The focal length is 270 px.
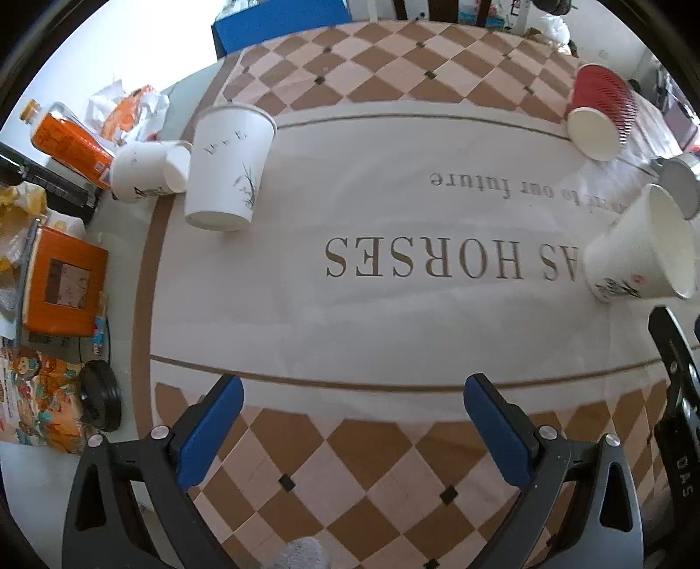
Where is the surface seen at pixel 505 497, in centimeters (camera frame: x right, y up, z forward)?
(11.7, -15.2, 13.6)

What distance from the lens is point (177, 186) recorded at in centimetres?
21.1

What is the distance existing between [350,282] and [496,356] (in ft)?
0.37

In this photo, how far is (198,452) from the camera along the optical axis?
66 millimetres

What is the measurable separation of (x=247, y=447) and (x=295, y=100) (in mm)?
330

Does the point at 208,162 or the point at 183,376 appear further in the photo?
the point at 183,376

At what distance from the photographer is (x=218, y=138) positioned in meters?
0.15

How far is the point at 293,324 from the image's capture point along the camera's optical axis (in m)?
0.18

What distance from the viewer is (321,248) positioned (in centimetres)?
19.0

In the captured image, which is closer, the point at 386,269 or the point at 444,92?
the point at 386,269

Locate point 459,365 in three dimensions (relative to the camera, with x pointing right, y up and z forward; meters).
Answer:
(0.070, -0.045, 0.162)

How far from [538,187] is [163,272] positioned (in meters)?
0.35

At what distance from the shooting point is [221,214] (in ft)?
0.54

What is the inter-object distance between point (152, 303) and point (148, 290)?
0.053ft

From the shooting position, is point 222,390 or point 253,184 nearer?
point 222,390

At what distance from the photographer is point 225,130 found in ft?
0.50

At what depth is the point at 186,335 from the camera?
7.80 inches
